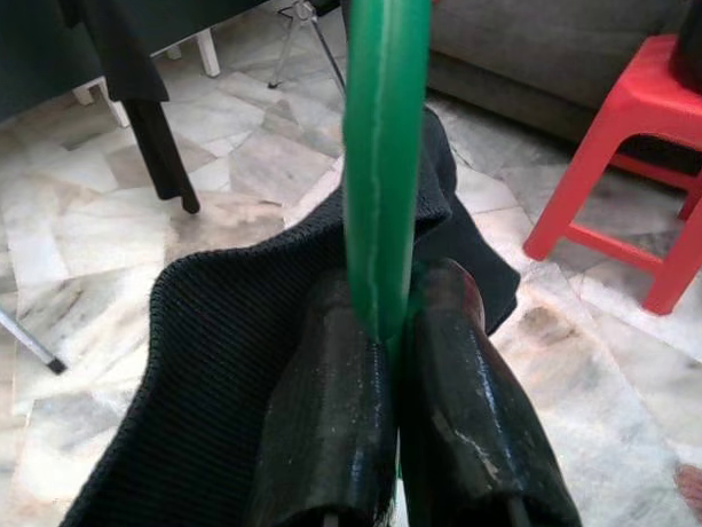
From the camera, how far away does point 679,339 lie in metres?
0.940

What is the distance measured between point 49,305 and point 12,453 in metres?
0.315

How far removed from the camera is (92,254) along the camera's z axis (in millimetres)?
1088

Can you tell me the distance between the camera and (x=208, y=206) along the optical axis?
3.842 feet

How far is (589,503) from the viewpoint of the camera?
75.1 cm

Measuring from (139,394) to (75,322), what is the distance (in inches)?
41.53

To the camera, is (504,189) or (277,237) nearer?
(277,237)

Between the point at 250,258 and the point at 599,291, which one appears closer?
the point at 250,258

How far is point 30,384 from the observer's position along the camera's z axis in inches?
35.00

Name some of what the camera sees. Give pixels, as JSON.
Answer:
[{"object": "green hanger bar", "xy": [381, 147]}]

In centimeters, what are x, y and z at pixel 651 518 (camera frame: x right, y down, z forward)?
(48.1, 40.9, 73.9)

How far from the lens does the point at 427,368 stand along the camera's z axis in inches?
2.43

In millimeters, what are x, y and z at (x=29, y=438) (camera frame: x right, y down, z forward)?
(-577, 313, 824)

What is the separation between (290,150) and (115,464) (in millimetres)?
1277

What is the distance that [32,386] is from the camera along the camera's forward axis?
88.5 centimetres

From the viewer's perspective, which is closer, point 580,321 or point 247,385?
point 247,385

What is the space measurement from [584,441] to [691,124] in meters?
0.575

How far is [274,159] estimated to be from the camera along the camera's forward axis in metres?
1.271
